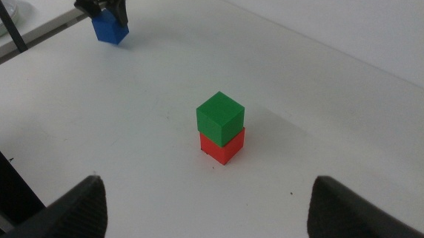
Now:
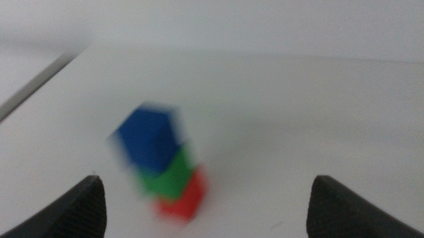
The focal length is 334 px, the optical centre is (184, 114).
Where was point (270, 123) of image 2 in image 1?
[313, 111]
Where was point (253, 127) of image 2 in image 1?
[297, 110]
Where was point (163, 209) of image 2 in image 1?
[205, 149]
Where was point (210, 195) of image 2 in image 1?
[243, 151]
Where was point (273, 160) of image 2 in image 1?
[304, 143]
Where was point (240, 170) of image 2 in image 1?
[274, 141]
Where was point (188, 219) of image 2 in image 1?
[221, 163]
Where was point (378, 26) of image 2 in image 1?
out of view
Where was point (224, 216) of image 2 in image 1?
[250, 172]
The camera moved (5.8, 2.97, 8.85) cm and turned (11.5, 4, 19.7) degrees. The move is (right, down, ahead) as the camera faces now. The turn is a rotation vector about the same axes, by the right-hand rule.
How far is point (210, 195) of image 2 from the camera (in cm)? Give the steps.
Match in image 1: (243, 151)
Lens distortion: small
Without the rotation = (243, 151) rotated by (-11.5, -4, -19.7) degrees = (242, 200)
Disparity in x = 242 - 210 = 32 px
Pixels from centre = 242 - 184 = 58 px
Depth = (focal length * move right - pixels from centre * move ahead) / disparity = (334 * 5.8 - 58 * 8.85) / 32 = (1937.2 - 513.3) / 32 = 1423.9 / 32 = 44.5 cm
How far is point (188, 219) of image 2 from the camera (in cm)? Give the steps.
Match in image 1: (221, 163)
Lens distortion: small
Without the rotation = (221, 163) rotated by (-11.5, -4, -19.7) degrees = (226, 220)
Disparity in x = 226 - 188 = 38 px
Pixels from centre = 226 - 184 = 42 px
Depth = (focal length * move right - pixels from centre * move ahead) / disparity = (334 * 5.8 - 42 * 8.85) / 38 = (1937.2 - 371.7) / 38 = 1565.5 / 38 = 41.2 cm
